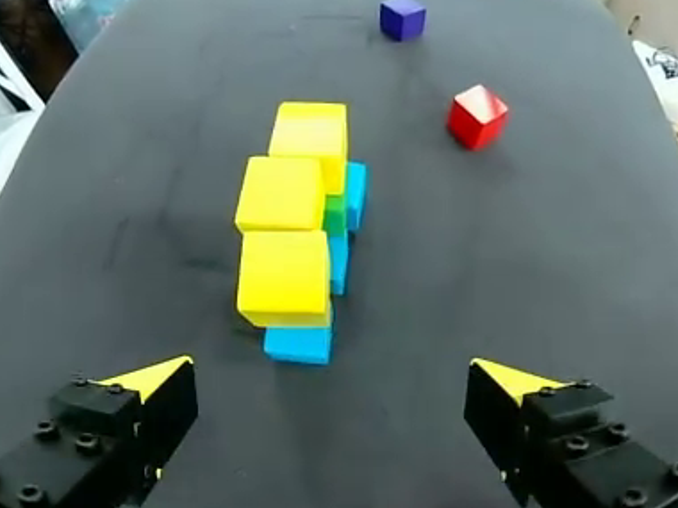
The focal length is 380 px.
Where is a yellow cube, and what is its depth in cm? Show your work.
Pixel: (282, 286)
Opposite edges: (239, 278), (327, 278)
Size in the image = 327 - 239 = 88 px
Real size ~ 3.1 cm
Distance from the camera = focal length * real size / size in the image = 380 * 3.1 / 88 = 13.4 cm
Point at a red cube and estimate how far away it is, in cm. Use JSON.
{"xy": [477, 116], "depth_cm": 23.4}
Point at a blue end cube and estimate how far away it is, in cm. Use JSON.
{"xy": [357, 173], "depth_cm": 21.8}
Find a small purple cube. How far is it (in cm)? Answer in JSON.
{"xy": [402, 15], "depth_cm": 29.0}
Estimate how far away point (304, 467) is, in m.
0.174
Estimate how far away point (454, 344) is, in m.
0.200
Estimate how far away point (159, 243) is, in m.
0.238
